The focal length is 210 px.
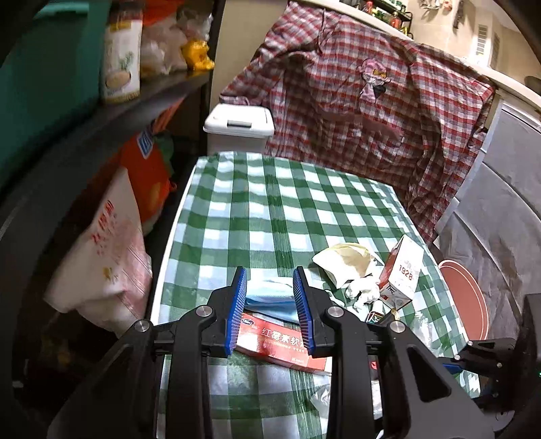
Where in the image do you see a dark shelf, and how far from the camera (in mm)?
(100,135), 136 mm

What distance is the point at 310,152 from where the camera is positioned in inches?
30.45

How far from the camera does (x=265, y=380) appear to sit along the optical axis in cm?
15.3

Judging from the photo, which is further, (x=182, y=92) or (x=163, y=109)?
(x=182, y=92)

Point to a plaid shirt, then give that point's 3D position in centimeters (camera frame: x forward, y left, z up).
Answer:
(366, 101), at (56.1, -31.7, 39.6)

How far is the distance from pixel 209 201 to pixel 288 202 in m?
0.13

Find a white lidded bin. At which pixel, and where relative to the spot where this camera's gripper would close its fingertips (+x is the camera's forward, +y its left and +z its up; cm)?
[237, 124], offset (37.2, 8.7, 28.5)

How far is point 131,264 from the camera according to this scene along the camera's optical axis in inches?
11.45

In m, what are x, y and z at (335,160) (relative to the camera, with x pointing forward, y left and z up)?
(0.759, -0.250, 0.231)

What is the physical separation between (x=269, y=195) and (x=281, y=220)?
0.192ft

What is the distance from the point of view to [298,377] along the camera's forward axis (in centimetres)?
15.9

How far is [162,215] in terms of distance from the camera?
0.54m

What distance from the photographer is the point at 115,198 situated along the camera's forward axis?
262 millimetres

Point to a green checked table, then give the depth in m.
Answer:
(270,202), 0.339 m

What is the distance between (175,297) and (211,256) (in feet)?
0.23

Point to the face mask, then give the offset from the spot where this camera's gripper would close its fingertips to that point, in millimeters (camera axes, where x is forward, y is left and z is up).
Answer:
(270, 297), offset (53, 0, -37)

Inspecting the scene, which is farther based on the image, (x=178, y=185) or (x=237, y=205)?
(x=178, y=185)

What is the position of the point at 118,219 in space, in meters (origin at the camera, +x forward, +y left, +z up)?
(0.267, 0.243, 0.001)

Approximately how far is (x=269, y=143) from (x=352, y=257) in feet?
1.88

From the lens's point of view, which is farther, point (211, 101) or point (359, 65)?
point (211, 101)

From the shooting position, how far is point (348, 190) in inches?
16.45

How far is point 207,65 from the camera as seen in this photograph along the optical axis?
1.657 feet
